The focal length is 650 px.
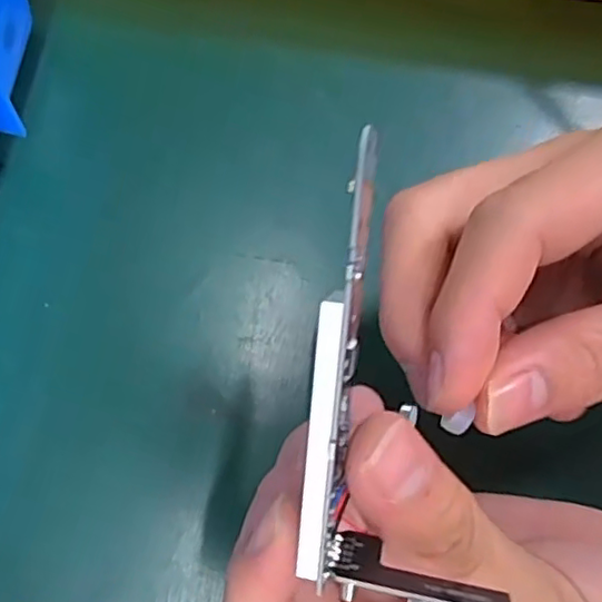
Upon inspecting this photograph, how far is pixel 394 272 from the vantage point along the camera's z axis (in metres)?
0.168

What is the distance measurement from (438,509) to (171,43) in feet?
0.700

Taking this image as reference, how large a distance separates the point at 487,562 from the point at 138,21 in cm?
23.1

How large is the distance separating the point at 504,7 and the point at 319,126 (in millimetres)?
78

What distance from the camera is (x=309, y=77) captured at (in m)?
0.277

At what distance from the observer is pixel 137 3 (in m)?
0.258

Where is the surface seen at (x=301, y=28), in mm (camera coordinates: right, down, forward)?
(-2, -108, 270)

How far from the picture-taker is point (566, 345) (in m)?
0.152

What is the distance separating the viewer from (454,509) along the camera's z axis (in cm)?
12.7

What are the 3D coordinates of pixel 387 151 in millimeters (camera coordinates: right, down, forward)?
(34, -62, 289)

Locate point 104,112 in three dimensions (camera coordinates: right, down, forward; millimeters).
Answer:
(-81, -77, 260)

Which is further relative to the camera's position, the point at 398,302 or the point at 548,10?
the point at 548,10

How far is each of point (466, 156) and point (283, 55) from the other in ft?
0.288

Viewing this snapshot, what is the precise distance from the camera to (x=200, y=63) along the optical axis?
268mm

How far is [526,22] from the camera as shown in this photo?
0.273 m

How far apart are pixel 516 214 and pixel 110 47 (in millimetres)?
184

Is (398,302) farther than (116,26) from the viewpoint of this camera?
No

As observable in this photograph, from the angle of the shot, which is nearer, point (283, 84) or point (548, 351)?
point (548, 351)

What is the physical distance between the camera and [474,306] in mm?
147

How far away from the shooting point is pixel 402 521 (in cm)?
12.3

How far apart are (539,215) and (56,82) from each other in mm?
195
